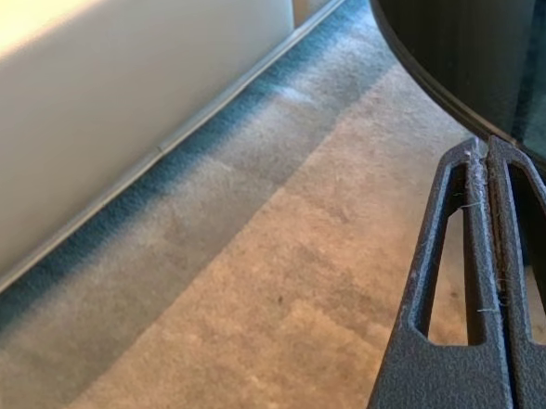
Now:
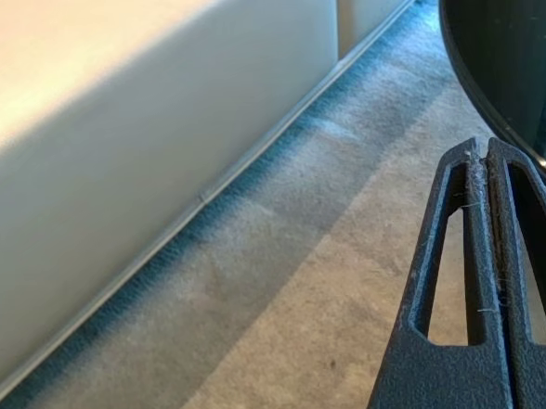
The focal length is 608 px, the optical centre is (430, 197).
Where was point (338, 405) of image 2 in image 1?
[283, 335]
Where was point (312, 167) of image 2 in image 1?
[271, 128]
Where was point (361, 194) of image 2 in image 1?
[316, 152]
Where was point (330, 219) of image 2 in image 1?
[285, 174]
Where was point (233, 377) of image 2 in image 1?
[187, 311]
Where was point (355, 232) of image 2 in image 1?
[307, 185]
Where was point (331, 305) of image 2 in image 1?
[282, 249]
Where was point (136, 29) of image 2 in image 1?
out of view
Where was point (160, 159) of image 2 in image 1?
[116, 105]
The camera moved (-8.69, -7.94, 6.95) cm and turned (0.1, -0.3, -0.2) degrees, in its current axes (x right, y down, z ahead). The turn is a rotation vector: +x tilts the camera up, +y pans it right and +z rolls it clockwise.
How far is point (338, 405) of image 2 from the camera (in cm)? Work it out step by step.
Same point in image 1: (283, 335)
Lens distortion: small
Corrected for the turn = (283, 335) rotated by (-0.1, 0.3, 0.2) degrees = (286, 335)
Parallax in y = 335 − 405 = -70 px
Pixels from centre = 335 − 197 = 138 px
Depth = (focal length × move down − pixels from centre × move ahead) ÷ parallax = (608 × (-7.94) − 138 × 6.95) ÷ (-70) = (-4827.52 − 959.1) ÷ (-70) = -5786.62 ÷ (-70) = 82.7 cm
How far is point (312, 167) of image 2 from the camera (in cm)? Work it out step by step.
Same point in image 1: (271, 128)
Lens distortion: small
Corrected for the turn = (271, 128) rotated by (-0.1, 0.3, 0.2) degrees = (275, 129)
Parallax in y = 129 − 167 = -38 px
Pixels from centre = 129 − 197 = -68 px
Depth = (focal length × move down − pixels from centre × move ahead) ÷ parallax = (608 × (-7.94) − (-68) × 6.95) ÷ (-38) = (-4827.52 − (-472.6)) ÷ (-38) = -4354.92 ÷ (-38) = 114.6 cm
